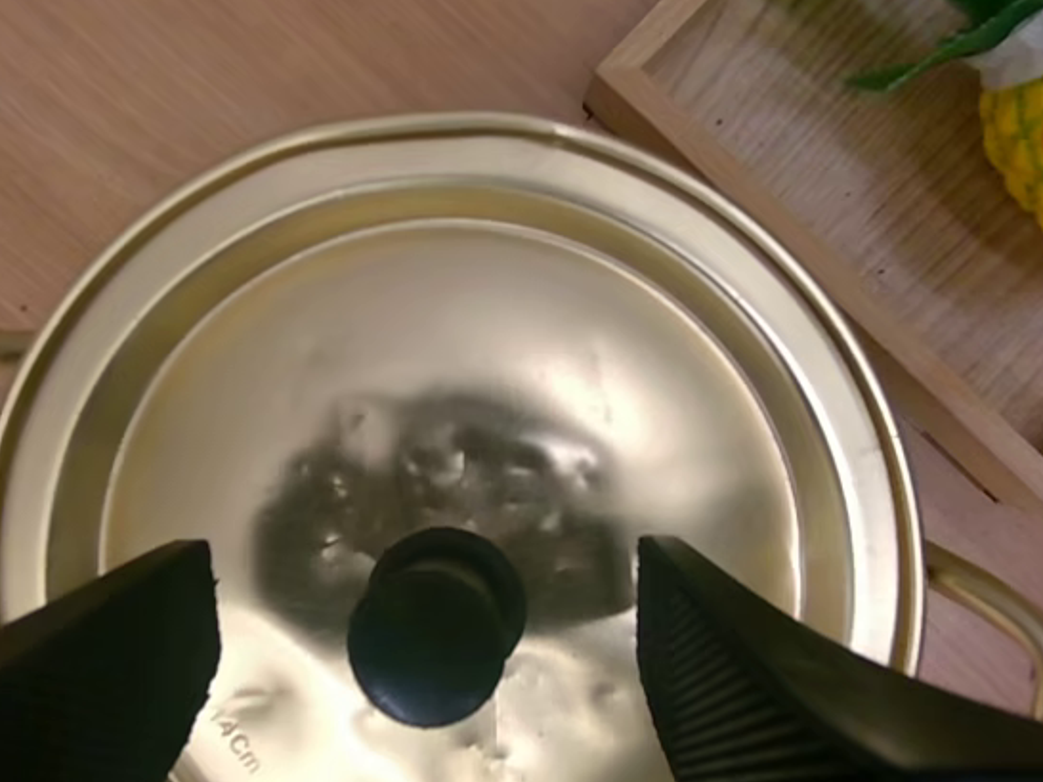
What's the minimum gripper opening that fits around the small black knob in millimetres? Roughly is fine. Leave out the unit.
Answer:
23
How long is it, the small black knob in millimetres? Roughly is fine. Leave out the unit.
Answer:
33
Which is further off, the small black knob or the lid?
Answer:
lid
